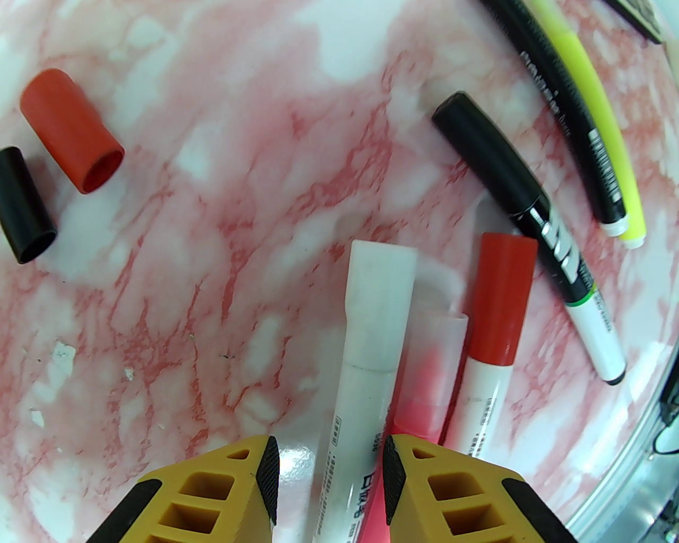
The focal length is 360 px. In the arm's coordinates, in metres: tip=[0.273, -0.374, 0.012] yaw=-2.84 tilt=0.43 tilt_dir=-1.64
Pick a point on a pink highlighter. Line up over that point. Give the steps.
Pink highlighter: at (432, 370)
Going straight down, the gripper lands at: (306, 427)
Error right in the picture ≈ 0.036 m
Error up in the picture ≈ 0.017 m
Picture right, in the arm's axes = (cos(yaw), sin(yaw)) = (cos(-2.84), sin(-2.84)) = (-0.955, -0.297)
Picture up, in the arm's axes = (-sin(yaw), cos(yaw)) = (0.297, -0.955)
Move = error right × picture right + error up × picture up = 0.036 × (-0.955, -0.297) + 0.017 × (0.297, -0.955) = (-0.029, -0.027) m
New position = tip + move = (0.273, -0.374) + (-0.029, -0.027) = (0.244, -0.401) m
Distance to move = √((-0.029)² + (-0.027)²) = 0.040 m
Lined up before the move (within 0.02 m)? 0.040 ≥ 0.02, so no
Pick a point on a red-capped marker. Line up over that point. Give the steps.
Red-capped marker: at (501, 297)
Going straight down, the gripper lands at: (306, 427)
Error right in the picture ≈ 0.055 m
Error up in the picture ≈ 0.038 m
Picture right, in the arm's axes = (cos(yaw), sin(yaw)) = (cos(-2.84), sin(-2.84)) = (-0.955, -0.297)
Picture up, in the arm's axes = (-sin(yaw), cos(yaw)) = (0.297, -0.955)
Move = error right × picture right + error up × picture up = 0.055 × (-0.955, -0.297) + 0.038 × (0.297, -0.955) = (-0.041, -0.053) m
New position = tip + move = (0.273, -0.374) + (-0.041, -0.053) = (0.232, -0.427) m
Distance to move = √((-0.041)² + (-0.053)²) = 0.067 m
Lined up before the move (within 0.02 m)? 0.067 ≥ 0.02, so no
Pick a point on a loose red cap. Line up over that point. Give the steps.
Loose red cap: at (71, 130)
Going straight down, the gripper lands at: (306, 427)
Error right in the picture ≈ -0.060 m
Error up in the picture ≈ 0.082 m
Picture right, in the arm's axes = (cos(yaw), sin(yaw)) = (cos(-2.84), sin(-2.84)) = (-0.955, -0.297)
Picture up, in the arm's axes = (-sin(yaw), cos(yaw)) = (0.297, -0.955)
Move = error right × picture right + error up × picture up = -0.060 × (-0.955, -0.297) + 0.082 × (0.297, -0.955) = (0.082, -0.060) m
New position = tip + move = (0.273, -0.374) + (0.082, -0.060) = (0.355, -0.434) m
Distance to move = √(0.082² + (-0.060)²) = 0.102 m
Lined up before the move (within 0.02 m)? 0.102 ≥ 0.02, so no
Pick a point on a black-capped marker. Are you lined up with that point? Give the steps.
Black-capped marker: at (503, 170)
Going straight down, the gripper lands at: (306, 427)
Error right in the picture ≈ 0.054 m
Error up in the picture ≈ 0.074 m
Picture right, in the arm's axes = (cos(yaw), sin(yaw)) = (cos(-2.84), sin(-2.84)) = (-0.955, -0.297)
Picture up, in the arm's axes = (-sin(yaw), cos(yaw)) = (0.297, -0.955)
Move = error right × picture right + error up × picture up = 0.054 × (-0.955, -0.297) + 0.074 × (0.297, -0.955) = (-0.030, -0.087) m
New position = tip + move = (0.273, -0.374) + (-0.030, -0.087) = (0.243, -0.461) m
Distance to move = √((-0.030)² + (-0.087)²) = 0.092 m
Lined up (within 0.02 m)? 0.092 ≥ 0.02, so no
